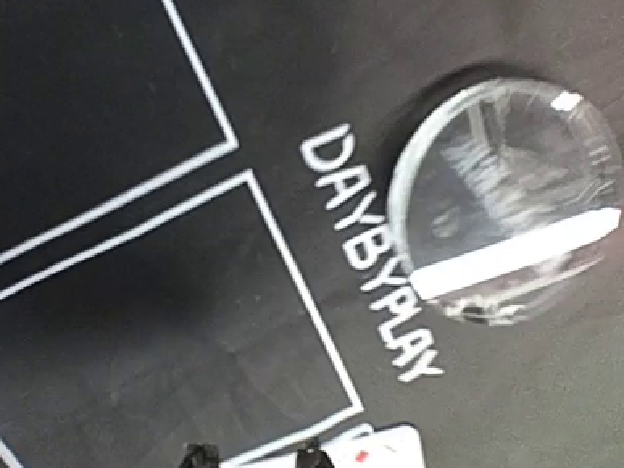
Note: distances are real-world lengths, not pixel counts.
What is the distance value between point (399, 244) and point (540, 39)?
0.196 ft

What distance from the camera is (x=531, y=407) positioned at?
0.154 metres

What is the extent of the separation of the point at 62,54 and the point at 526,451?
174 mm

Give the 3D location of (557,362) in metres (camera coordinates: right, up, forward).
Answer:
(0.075, -0.039, 0.151)

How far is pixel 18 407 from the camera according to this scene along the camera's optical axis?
121 mm

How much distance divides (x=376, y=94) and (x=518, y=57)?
0.036 meters

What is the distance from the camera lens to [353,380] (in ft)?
0.453

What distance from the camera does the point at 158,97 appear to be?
10.8 cm

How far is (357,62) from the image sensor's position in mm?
113

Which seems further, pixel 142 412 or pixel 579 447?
pixel 579 447

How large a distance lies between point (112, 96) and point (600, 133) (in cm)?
11.9

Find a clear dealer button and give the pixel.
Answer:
(508, 197)

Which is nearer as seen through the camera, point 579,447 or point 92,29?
point 92,29

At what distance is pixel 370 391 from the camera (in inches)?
5.52

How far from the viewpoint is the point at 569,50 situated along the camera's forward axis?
0.117 meters

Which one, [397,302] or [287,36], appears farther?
[397,302]

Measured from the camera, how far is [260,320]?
0.128 meters

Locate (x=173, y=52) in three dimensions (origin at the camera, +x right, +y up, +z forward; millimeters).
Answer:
(-29, 38, 106)
